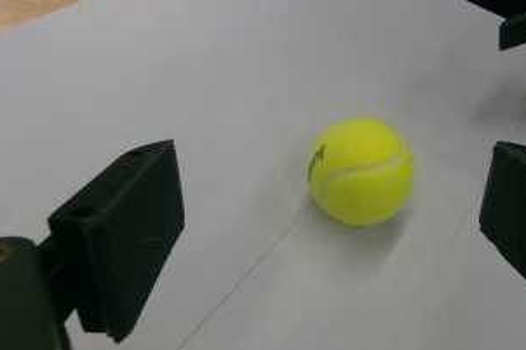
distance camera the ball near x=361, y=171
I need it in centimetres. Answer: approximately 20.9 centimetres
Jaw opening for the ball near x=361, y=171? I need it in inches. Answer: approximately 2.4 inches
